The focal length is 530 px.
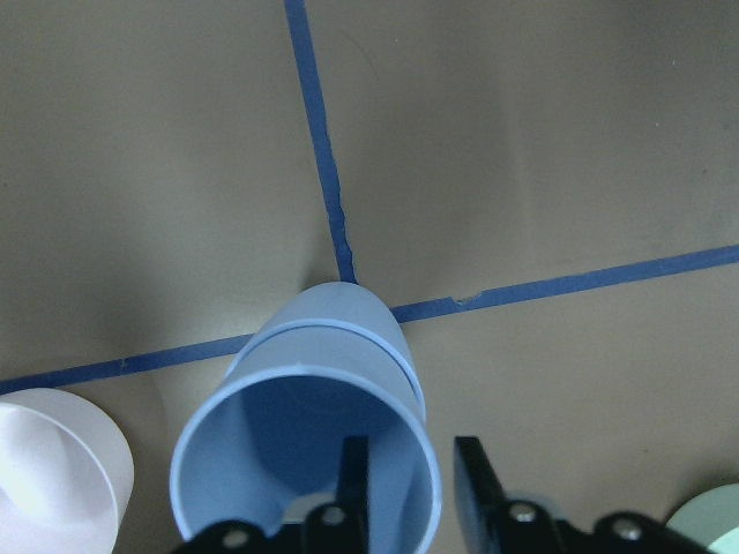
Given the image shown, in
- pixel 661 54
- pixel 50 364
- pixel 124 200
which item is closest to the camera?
pixel 661 54

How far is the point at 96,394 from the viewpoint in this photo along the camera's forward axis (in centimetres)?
31.2

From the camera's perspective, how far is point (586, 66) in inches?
10.62

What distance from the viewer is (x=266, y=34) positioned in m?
0.271

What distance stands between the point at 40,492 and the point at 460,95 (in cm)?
33.9

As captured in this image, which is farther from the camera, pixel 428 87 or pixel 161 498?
pixel 161 498

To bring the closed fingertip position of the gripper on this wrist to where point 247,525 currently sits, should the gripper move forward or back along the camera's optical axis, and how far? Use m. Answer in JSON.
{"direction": "back", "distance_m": 0.051}

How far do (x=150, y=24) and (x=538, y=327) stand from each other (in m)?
0.260

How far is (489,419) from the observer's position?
311 mm

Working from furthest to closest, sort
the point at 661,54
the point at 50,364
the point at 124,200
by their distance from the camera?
the point at 50,364
the point at 124,200
the point at 661,54

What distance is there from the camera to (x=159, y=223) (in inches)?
11.49

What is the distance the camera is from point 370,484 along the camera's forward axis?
0.627 ft

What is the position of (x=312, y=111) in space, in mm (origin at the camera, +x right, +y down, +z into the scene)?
(-33, -84, 278)

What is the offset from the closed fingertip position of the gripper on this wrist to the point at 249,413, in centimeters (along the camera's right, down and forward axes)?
(-5.8, -0.7, 4.1)

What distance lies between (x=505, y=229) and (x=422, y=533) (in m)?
0.176

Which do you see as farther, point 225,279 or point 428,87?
point 225,279

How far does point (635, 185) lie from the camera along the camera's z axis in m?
0.281

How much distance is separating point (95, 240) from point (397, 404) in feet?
0.742

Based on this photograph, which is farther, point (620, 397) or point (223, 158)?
point (620, 397)

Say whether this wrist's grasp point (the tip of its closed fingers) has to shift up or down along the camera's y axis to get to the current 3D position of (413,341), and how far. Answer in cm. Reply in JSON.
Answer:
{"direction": "up", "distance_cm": 2.2}

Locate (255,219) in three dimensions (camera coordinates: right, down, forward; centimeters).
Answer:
(-6.6, -2.9, 29.0)

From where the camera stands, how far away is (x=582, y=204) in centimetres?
28.4

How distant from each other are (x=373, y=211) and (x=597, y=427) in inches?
7.11

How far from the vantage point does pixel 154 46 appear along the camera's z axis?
0.273 meters

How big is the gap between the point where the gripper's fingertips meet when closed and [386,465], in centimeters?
3.6

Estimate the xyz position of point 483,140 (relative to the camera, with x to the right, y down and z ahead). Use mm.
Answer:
(56, -70, 279)

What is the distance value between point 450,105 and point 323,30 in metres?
0.075
